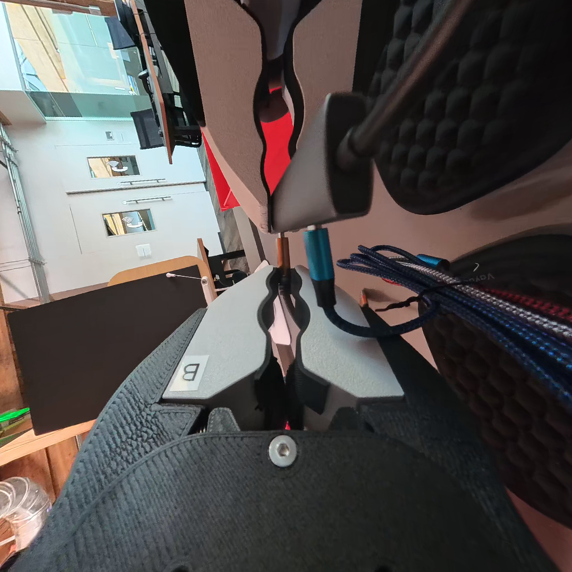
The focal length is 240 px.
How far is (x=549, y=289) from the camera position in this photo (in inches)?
5.25

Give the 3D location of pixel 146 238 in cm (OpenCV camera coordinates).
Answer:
(-262.8, -88.9, 451.8)

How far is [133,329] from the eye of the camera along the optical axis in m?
0.558

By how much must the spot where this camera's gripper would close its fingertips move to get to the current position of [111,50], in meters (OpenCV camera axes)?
(-2.990, -4.030, 3.978)

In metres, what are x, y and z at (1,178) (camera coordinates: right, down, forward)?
(-4.544, -1.726, 3.835)

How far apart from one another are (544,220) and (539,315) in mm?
116

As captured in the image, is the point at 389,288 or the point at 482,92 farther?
the point at 389,288

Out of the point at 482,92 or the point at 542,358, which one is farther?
the point at 482,92

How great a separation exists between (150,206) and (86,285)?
179.0cm

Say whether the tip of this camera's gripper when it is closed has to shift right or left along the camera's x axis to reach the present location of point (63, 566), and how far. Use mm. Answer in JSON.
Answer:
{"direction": "left", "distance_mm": 33}

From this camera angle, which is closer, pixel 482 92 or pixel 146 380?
pixel 146 380

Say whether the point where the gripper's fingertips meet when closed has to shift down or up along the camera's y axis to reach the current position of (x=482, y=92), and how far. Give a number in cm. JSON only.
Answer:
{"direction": "up", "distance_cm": 10.3}

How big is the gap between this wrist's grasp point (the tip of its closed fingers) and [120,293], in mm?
571

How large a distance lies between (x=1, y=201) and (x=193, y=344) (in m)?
5.930

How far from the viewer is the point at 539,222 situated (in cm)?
14.4

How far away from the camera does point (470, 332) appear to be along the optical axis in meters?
0.177

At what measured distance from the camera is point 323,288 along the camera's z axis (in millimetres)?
81

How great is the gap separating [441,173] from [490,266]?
2.86 inches

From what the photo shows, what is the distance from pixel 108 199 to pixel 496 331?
18.611ft

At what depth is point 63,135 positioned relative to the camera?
4319 mm

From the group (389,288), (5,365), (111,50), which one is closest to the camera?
(389,288)

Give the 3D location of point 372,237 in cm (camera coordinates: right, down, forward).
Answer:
(9.7, -5.4, 26.7)

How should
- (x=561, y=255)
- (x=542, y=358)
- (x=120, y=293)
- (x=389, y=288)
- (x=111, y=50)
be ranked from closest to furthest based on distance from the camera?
(x=542, y=358), (x=561, y=255), (x=389, y=288), (x=120, y=293), (x=111, y=50)

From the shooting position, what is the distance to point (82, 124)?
4.452m

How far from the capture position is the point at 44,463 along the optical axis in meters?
3.121

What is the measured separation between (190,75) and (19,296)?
5.452m

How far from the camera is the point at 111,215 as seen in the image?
14.352ft
